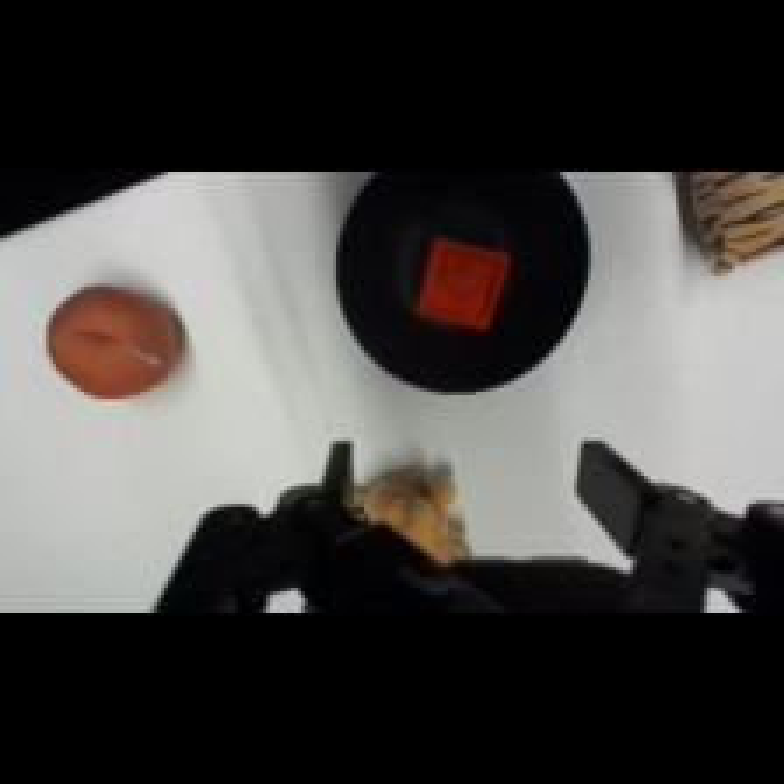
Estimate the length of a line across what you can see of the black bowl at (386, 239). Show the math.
Actual size ≈ 17.6 cm
Opposite edges: (341, 283), (586, 283)
Apparent size = 586 - 341 = 245 px
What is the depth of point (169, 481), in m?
0.427
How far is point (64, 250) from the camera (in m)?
0.367
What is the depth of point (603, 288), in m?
0.352
